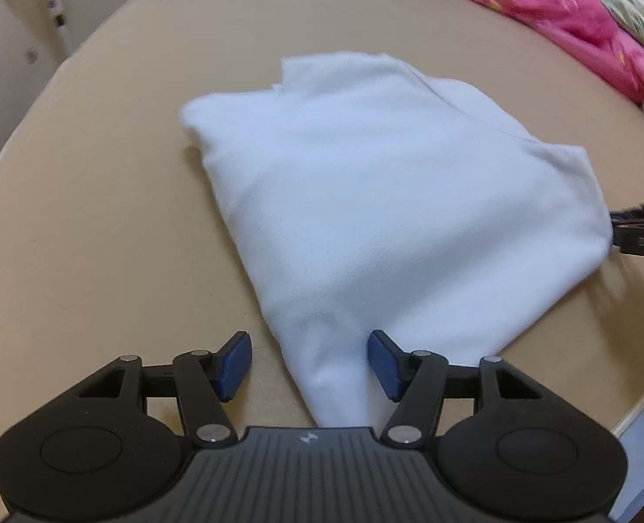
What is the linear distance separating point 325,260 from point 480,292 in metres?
0.090

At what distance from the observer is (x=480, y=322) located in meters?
0.152

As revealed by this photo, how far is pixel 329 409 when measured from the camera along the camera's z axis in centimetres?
13.3

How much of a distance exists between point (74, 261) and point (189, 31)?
0.455m

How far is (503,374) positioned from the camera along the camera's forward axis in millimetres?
84

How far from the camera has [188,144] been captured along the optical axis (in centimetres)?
25.4

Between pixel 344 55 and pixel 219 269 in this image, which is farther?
pixel 344 55

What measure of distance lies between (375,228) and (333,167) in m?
0.045

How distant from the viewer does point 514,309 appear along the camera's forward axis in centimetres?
15.9

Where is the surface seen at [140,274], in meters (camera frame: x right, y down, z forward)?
(-0.120, 0.009, 0.189)

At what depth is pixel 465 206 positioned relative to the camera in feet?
0.562

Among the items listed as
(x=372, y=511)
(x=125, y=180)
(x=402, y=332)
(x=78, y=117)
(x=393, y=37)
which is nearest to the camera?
(x=372, y=511)

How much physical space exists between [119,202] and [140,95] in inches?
7.10

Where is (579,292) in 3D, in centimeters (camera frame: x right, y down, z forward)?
(20.6, 2.5, 19.7)

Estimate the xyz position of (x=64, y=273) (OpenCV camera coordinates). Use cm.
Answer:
(-19.2, 1.0, 18.5)

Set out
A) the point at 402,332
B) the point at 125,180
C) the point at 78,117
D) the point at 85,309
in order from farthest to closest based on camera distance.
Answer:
1. the point at 78,117
2. the point at 125,180
3. the point at 85,309
4. the point at 402,332

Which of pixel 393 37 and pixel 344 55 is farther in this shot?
pixel 393 37

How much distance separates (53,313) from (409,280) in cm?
23.7

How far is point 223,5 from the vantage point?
19.79 inches

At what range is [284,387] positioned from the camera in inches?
6.36

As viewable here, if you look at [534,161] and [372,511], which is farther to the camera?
[534,161]

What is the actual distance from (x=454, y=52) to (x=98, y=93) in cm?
53.2

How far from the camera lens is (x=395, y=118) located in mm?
211
